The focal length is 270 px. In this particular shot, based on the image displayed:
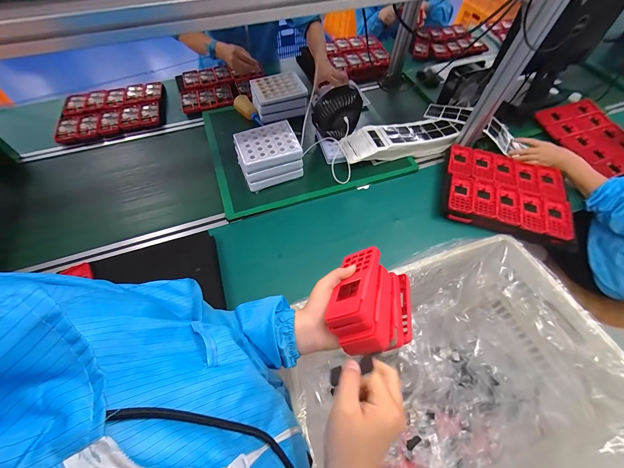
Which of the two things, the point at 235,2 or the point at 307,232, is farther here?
the point at 307,232

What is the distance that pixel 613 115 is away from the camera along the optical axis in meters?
1.008

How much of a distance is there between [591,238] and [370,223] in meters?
0.722

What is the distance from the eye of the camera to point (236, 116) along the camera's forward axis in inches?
36.83

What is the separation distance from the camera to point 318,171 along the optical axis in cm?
82.1

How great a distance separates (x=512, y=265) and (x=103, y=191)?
114.9 centimetres

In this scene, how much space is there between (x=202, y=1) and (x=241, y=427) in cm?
51.0

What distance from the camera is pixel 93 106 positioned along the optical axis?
932mm

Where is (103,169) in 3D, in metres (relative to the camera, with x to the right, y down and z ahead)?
(-0.649, -0.199, 0.830)

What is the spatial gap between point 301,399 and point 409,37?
45.99 inches

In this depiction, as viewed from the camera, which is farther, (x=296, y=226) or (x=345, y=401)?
(x=296, y=226)

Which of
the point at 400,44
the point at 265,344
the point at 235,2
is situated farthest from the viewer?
the point at 400,44

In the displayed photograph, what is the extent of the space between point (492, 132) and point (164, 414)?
108.0 centimetres

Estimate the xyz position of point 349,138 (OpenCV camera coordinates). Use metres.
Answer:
(0.113, -0.289, 0.809)

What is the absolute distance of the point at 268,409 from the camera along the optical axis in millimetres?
257

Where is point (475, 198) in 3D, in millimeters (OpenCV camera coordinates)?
(454, -100, 743)

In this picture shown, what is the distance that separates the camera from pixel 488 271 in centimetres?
69.6

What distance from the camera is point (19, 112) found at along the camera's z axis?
36.46 inches

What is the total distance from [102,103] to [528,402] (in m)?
1.571

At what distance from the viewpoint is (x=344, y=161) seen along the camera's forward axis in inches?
32.34

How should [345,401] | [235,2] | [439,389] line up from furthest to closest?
[439,389] → [235,2] → [345,401]

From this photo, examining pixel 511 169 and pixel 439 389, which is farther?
pixel 511 169

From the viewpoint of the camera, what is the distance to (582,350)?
564 mm
